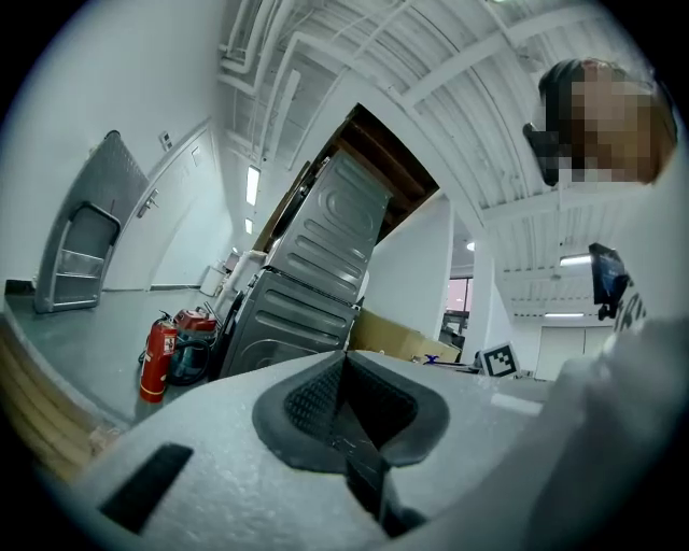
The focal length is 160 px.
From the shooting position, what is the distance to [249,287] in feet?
2.195

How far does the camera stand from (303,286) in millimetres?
711

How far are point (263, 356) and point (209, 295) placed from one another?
14.552 ft

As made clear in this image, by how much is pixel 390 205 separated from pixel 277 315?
6.163 feet

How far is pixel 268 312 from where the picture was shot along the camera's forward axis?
2.058 feet

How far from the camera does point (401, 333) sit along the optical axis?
2.625 ft

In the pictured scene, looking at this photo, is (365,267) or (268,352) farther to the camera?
(365,267)

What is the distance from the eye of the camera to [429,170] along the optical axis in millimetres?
1397

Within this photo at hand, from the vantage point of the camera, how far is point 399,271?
72.05 inches

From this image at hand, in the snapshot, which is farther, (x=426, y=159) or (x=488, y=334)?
(x=488, y=334)

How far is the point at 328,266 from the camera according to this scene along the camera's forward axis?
2.575ft

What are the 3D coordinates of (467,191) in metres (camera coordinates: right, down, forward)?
(1.351, -0.902, 1.433)

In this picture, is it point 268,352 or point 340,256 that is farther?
point 340,256

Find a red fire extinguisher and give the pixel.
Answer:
[157,361]

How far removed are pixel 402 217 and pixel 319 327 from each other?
1802 millimetres

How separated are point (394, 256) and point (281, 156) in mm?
2131

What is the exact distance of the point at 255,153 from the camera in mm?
1805

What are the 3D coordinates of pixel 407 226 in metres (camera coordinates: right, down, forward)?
(0.844, -0.626, 2.079)
